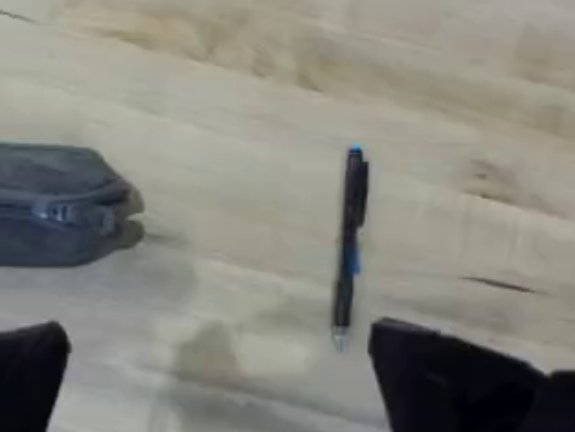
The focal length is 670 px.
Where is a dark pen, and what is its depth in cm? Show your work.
Pixel: (359, 166)
Opposite edges: (341, 350), (360, 149)
Apparent span = √((360 - 341)² + (350 - 149)²) = 202 px
Physical span ≈ 14.4 cm
Depth = focal length × physical span / apparent span = 670 × 14.4 / 202 = 47.8 cm
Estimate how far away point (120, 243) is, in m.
0.48
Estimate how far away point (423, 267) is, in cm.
48.2
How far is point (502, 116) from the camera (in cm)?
48.5
